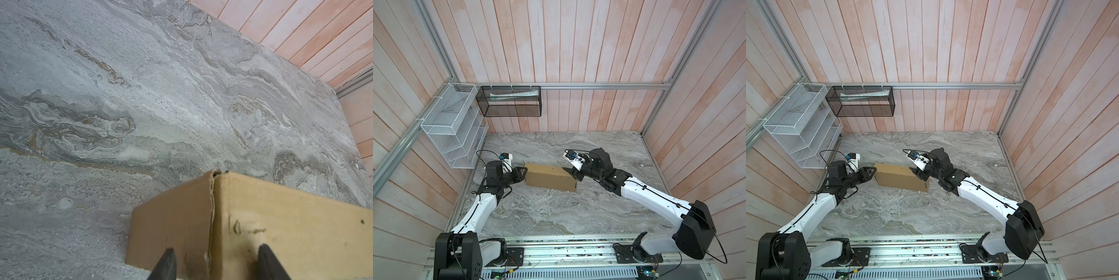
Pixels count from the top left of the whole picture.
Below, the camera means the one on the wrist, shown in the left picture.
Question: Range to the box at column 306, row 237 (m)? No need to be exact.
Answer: Estimated at 0.11 metres.

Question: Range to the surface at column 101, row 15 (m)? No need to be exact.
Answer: Estimated at 0.31 metres.

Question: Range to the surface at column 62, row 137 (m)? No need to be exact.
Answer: Estimated at 0.23 metres.

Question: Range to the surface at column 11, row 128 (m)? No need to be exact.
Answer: Estimated at 0.21 metres.

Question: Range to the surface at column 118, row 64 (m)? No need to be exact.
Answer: Estimated at 0.29 metres.

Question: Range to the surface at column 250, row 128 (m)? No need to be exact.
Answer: Estimated at 0.38 metres.

